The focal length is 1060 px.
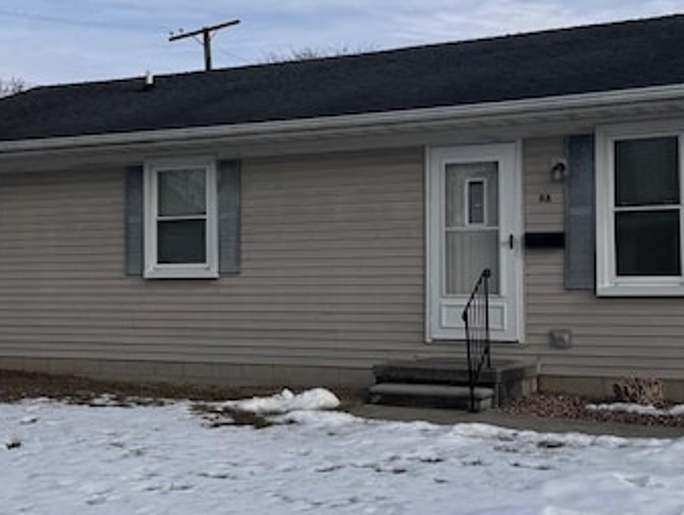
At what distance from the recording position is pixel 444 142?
34.9ft

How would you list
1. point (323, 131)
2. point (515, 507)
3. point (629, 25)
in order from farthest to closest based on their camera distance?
point (629, 25) → point (323, 131) → point (515, 507)

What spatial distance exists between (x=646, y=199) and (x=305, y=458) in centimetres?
450

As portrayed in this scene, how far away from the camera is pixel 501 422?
28.7 ft

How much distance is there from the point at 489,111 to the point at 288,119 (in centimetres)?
209

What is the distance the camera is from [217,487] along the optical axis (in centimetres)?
624

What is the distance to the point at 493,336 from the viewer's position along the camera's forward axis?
34.4ft

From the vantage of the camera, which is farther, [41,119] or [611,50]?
[41,119]

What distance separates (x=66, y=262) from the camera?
12.4 m

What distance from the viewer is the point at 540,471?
6.58 m

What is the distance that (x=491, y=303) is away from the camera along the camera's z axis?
10.5 metres

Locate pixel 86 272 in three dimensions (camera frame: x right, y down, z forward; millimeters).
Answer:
(-3008, 182, 12304)

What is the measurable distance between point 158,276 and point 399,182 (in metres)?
3.01

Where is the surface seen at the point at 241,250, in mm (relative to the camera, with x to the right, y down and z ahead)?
(-1098, -79, 11559)

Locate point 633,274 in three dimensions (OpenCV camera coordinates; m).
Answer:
(2.67, 0.16, 9.99)

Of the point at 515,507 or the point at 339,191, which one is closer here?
the point at 515,507

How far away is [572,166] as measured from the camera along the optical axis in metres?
10.1

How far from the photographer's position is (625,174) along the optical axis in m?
10.00

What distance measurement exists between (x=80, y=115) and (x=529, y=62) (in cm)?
564

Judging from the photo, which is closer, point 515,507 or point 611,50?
point 515,507

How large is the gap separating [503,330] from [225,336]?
3080 mm

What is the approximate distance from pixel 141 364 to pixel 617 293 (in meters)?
5.29

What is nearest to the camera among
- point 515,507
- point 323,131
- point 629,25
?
point 515,507
